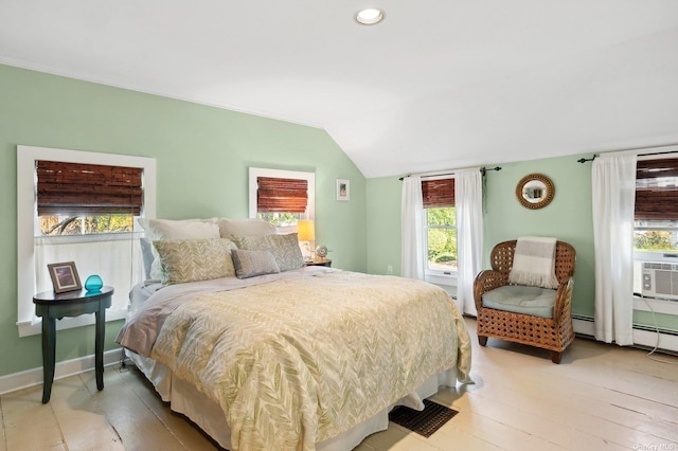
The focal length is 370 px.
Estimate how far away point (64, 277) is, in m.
2.842
